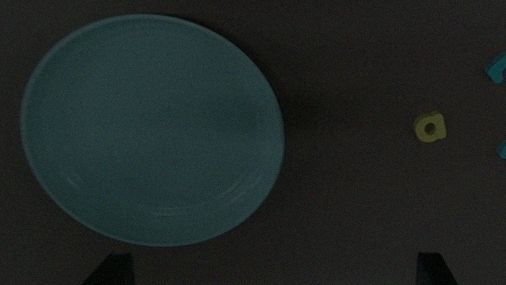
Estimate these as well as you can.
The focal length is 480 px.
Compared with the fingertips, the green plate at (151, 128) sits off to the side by 12 cm to the left.
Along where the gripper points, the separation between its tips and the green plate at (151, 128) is 22 cm.
